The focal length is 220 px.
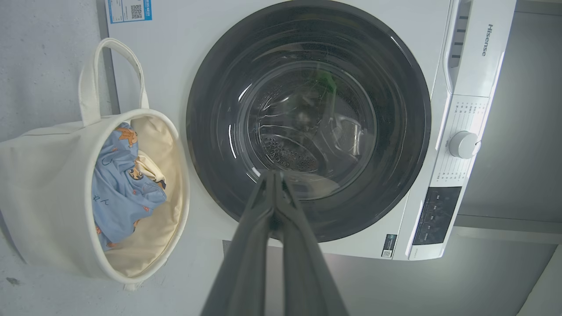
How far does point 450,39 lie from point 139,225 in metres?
0.732

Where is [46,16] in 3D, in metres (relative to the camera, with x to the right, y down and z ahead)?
(-0.418, -0.250, 0.355)

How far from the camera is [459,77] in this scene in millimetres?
389

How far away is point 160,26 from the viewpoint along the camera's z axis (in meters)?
0.435

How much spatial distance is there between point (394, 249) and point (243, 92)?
509 millimetres

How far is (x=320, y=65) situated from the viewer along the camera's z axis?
0.428 meters

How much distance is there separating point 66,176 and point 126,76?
11.44 inches

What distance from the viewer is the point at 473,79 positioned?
1.267ft

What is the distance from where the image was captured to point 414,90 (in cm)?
39.5

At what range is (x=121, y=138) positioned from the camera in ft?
1.154

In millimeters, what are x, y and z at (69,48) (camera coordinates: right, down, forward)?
(-412, -209, 402)

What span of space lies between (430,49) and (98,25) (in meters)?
0.691

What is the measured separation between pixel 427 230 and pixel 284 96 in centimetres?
44.7

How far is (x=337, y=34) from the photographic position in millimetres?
386

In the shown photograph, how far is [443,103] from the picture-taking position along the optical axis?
1.322 ft

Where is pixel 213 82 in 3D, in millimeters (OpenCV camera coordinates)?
(-130, -143, 430)

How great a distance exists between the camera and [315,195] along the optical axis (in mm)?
504

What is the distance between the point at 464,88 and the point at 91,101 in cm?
62.8

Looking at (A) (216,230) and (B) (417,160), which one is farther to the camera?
(A) (216,230)

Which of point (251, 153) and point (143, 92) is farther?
point (251, 153)
